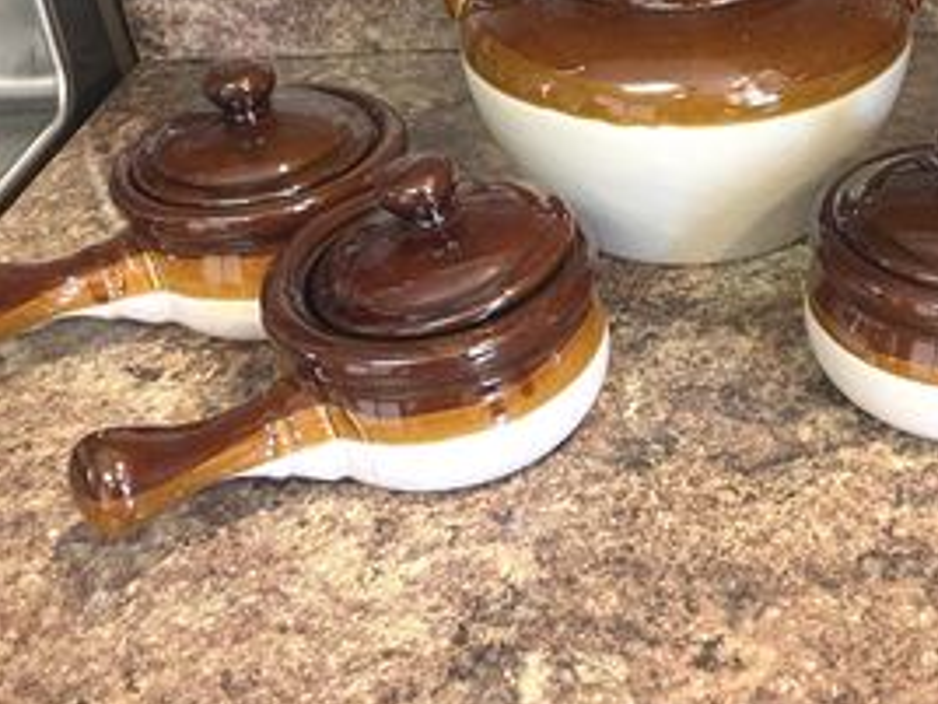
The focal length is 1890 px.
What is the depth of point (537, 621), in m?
0.644
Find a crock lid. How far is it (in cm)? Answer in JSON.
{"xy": [253, 162], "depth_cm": 74.1}
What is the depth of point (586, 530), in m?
0.677
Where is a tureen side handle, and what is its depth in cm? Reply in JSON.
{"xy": [190, 453], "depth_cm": 65.1}
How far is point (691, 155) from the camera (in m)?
0.739
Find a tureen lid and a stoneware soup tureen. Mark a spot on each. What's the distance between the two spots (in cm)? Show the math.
Tureen lid: at (432, 288), depth ≈ 66.0 cm
Stoneware soup tureen: at (393, 355), depth ≈ 64.1 cm
Offset in the image plane ≈ 2.4 cm
Depth offset = 66.0 - 64.1 = 1.9 cm
Straight-line distance = √(offset in the image plane² + depth offset²) = √(2.4² + 1.9²) = 3.1 cm
